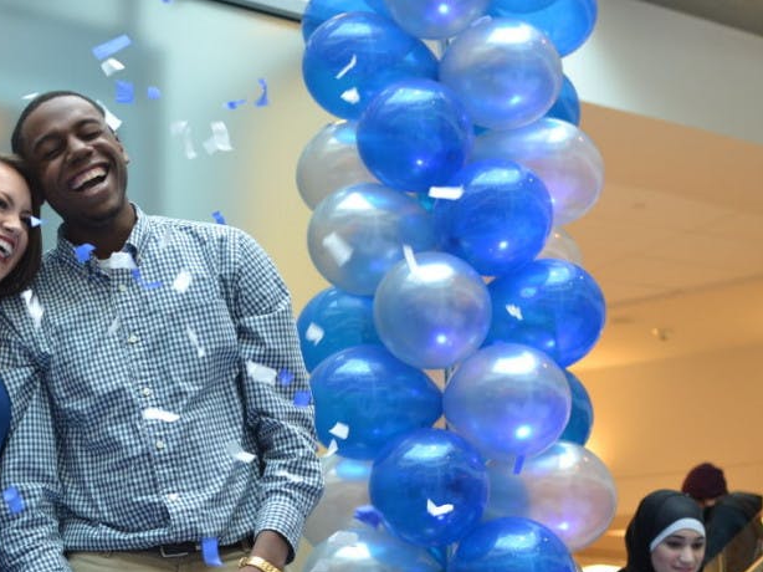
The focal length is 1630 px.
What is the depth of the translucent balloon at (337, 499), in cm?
309.8
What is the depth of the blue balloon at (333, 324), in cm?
324.6
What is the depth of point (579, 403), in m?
3.256
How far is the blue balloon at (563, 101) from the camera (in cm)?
352.9
